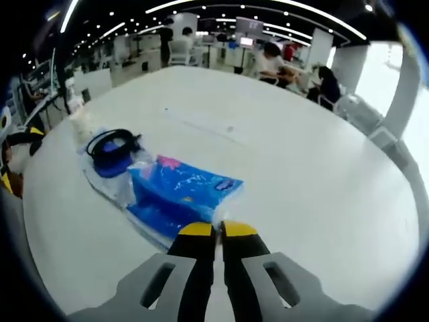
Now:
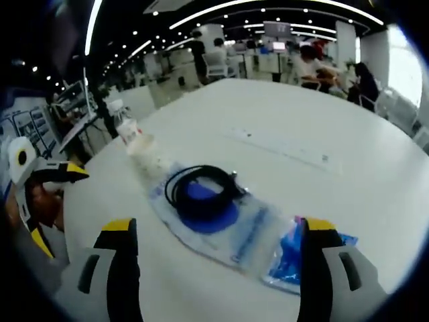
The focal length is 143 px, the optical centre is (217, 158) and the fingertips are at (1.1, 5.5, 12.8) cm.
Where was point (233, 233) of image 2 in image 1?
[122, 177]
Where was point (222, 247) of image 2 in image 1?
[112, 187]
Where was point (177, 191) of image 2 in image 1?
[95, 147]
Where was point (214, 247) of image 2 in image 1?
[108, 187]
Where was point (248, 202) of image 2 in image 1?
[140, 155]
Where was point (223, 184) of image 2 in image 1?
[126, 141]
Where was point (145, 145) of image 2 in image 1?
[82, 114]
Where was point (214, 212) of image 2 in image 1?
[114, 161]
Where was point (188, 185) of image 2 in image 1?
[105, 144]
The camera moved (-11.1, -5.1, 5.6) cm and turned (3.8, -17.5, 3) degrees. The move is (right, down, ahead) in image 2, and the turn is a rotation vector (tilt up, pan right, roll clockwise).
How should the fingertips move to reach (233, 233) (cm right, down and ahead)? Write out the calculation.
In image 1: (122, 177)
Lens distortion: too large to triangulate
Depth by eye ≈ 17.9 cm
Right of the camera ≈ 2.3 cm
Down from the camera ≈ 10.5 cm
From the fingertips = (right, down, depth) - fingertips = (2.3, 10.5, 17.9) - (1.1, 5.5, 12.8) = (1.2, 5.0, 5.1) cm
Between the fingers? no
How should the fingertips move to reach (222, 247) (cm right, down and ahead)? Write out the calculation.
In image 1: (112, 187)
Lens distortion: too large to triangulate
Depth by eye ≈ 16.3 cm
Right of the camera ≈ 0.6 cm
Down from the camera ≈ 12.0 cm
From the fingertips = (right, down, depth) - fingertips = (0.6, 12.0, 16.3) - (1.1, 5.5, 12.8) = (-0.5, 6.5, 3.5) cm
Between the fingers? no
